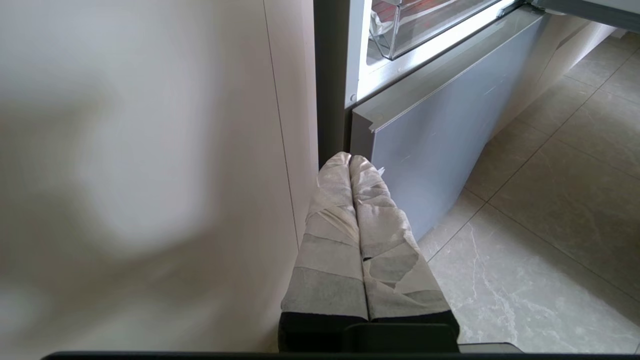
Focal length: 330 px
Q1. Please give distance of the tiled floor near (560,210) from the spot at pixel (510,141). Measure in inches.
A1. 15.5 inches

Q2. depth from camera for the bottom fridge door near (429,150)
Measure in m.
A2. 0.675 metres

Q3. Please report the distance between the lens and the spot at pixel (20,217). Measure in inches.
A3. 11.1 inches

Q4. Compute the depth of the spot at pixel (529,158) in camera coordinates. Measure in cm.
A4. 147.0 centimetres

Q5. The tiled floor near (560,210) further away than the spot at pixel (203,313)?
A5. Yes

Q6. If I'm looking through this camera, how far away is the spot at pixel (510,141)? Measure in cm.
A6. 153.8 centimetres

